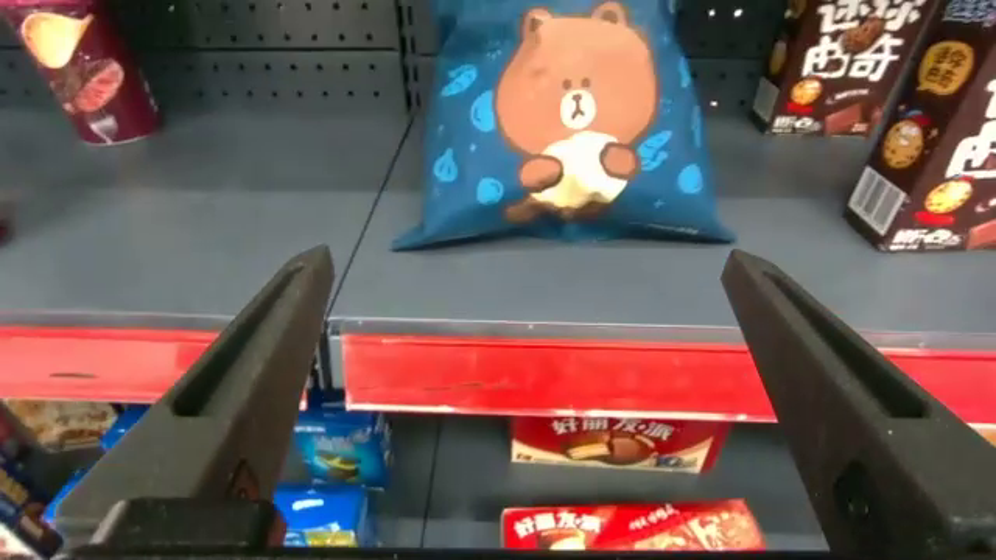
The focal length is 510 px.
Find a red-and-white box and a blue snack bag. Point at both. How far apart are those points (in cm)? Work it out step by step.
Red-and-white box: at (710, 526), depth ~ 46.7 cm
Blue snack bag: at (568, 157), depth ~ 24.1 cm
Gap in the image plane ~ 32.7 cm
Depth gap = 46.7 - 24.1 = 22.6 cm
Distance = sqrt(gap in the image plane**2 + depth gap**2) = sqrt(32.7**2 + 22.6**2) = 39.7 cm
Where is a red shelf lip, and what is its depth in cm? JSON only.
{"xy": [509, 375], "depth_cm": 25.4}
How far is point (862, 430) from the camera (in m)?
0.075
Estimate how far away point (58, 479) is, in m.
0.621
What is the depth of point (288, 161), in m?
0.386
